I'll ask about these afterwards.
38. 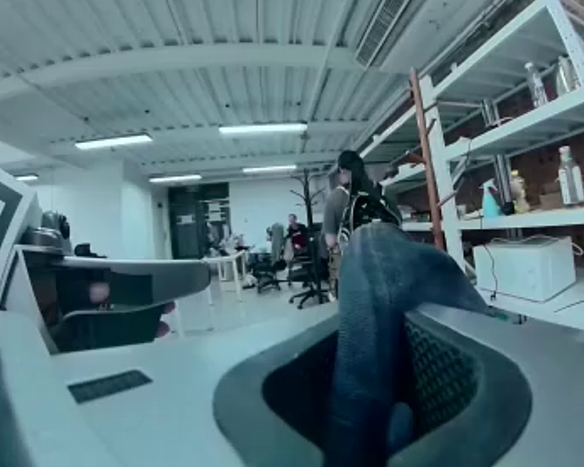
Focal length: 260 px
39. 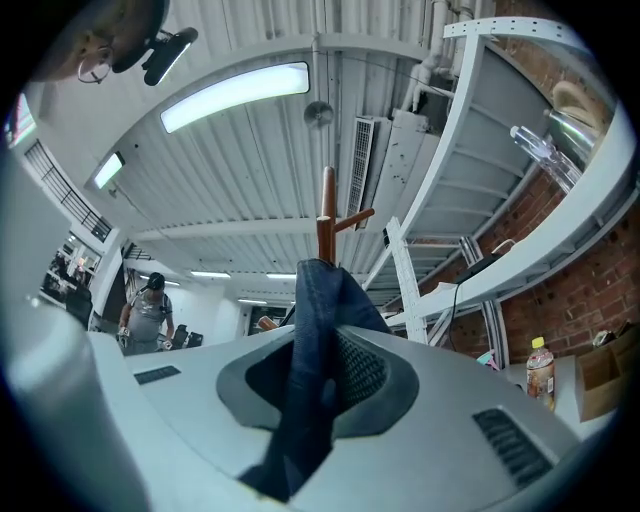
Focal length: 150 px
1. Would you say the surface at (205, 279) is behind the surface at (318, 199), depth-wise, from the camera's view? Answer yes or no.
yes
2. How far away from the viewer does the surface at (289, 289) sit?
Its depth is about 4.7 meters.
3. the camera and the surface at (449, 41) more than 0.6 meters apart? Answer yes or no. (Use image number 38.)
yes
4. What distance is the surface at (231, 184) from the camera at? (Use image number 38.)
Maybe 5.5 meters.
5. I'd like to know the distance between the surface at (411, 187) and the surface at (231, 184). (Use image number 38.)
They're about 3.9 meters apart.
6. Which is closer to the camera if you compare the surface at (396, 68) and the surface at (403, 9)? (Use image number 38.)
The surface at (403, 9) is closer.
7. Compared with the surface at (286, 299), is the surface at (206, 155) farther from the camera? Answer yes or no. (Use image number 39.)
no
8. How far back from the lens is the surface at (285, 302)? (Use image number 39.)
Looks like 4.8 meters.
